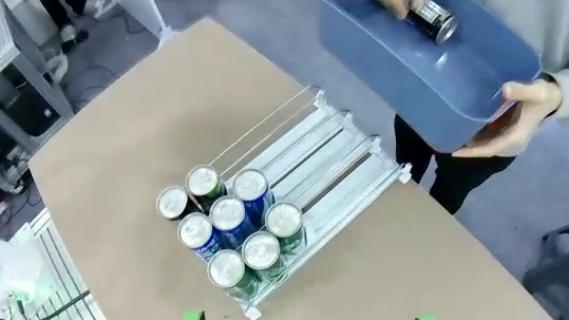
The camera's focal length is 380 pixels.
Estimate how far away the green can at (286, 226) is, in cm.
50.7
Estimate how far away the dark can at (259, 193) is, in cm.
53.2
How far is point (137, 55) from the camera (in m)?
1.971
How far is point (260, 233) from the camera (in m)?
0.515
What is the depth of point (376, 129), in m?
1.743
